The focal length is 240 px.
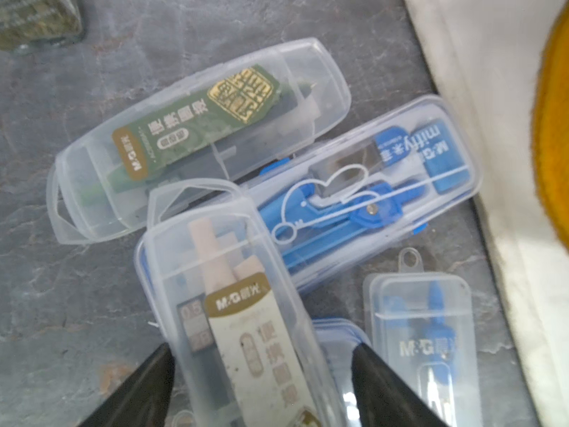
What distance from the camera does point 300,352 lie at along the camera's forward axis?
0.078 meters

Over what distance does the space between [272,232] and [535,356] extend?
0.144m

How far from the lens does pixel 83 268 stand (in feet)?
0.331

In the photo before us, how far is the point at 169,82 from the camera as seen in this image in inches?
4.57

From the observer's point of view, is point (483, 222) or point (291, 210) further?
point (483, 222)

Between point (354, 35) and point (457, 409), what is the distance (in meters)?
0.174

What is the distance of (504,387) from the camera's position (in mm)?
128

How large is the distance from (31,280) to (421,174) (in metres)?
0.182

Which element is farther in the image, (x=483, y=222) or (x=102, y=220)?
(x=483, y=222)

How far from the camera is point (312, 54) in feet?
0.369

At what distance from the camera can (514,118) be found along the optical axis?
0.401ft

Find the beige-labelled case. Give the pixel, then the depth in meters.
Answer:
[243, 333], 0.075 meters

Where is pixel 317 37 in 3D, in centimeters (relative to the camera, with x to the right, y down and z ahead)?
(1.7, -8.9, 13.2)

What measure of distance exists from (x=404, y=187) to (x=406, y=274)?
1.47 inches

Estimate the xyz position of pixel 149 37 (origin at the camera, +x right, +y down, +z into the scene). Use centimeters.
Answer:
(-6.9, -8.4, 11.6)

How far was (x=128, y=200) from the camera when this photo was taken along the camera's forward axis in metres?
0.094

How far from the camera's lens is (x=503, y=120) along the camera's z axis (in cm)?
12.6
